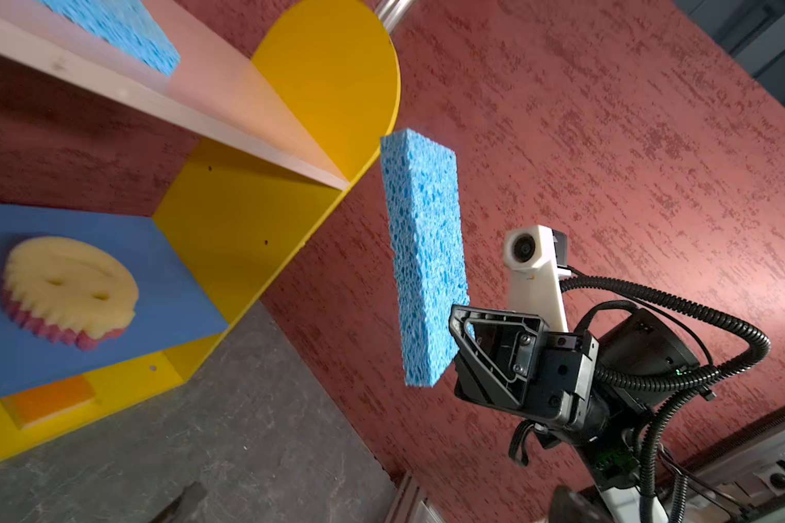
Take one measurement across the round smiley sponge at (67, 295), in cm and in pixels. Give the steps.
True span ≈ 10.3 cm
Edge pixels: (55, 342), (83, 242)
Apparent span = √((83 − 55)² + (342 − 242)²) = 104 px
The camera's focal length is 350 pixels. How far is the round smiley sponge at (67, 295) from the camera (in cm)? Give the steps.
Depth = focal length × true span / apparent span = 350 × 10.3 / 104 = 34.7 cm
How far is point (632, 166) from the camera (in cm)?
62.8
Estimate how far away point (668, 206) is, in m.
0.617
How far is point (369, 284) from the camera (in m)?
0.824
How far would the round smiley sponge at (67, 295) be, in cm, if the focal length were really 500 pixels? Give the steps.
Depth = focal length × true span / apparent span = 500 × 10.3 / 104 = 49.5 cm
